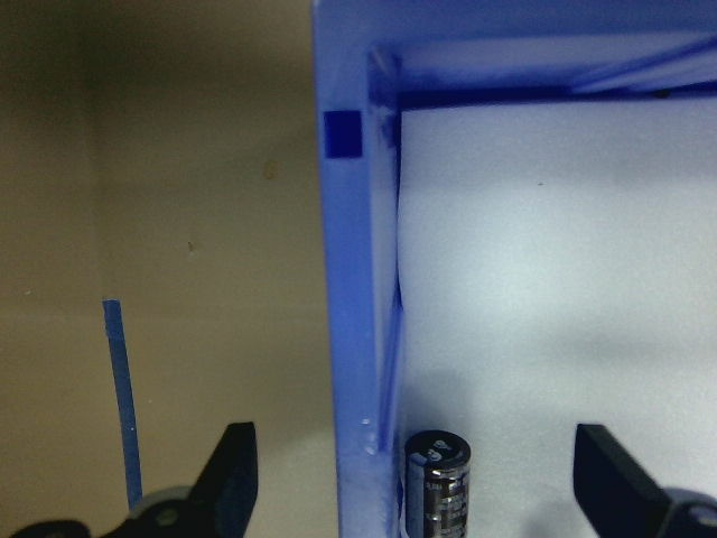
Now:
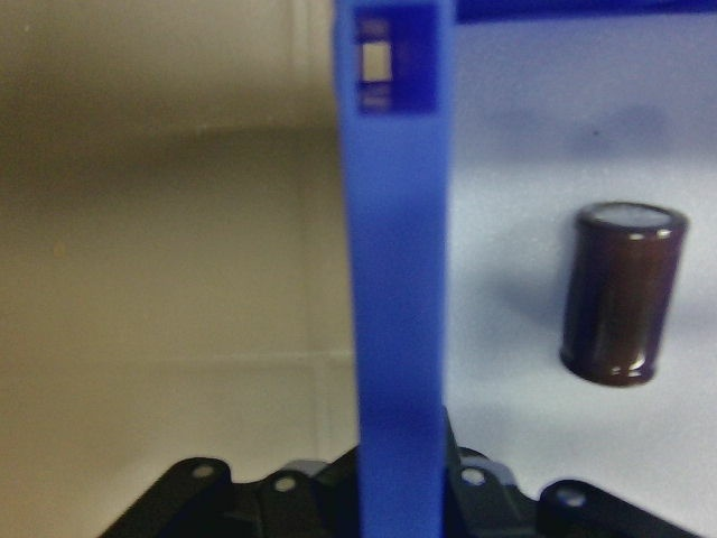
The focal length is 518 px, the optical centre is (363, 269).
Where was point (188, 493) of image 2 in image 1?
on the gripper
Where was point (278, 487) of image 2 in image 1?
on the gripper
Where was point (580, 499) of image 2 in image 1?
on the gripper
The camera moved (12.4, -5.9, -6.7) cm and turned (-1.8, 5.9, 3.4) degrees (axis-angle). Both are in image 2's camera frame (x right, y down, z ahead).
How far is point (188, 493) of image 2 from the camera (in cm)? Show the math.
Match in image 1: it moves with the camera, so can't triangulate
Depth ≈ 10.8 cm
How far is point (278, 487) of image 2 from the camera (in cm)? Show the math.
Match in image 1: it moves with the camera, so can't triangulate
Depth ≈ 11.7 cm
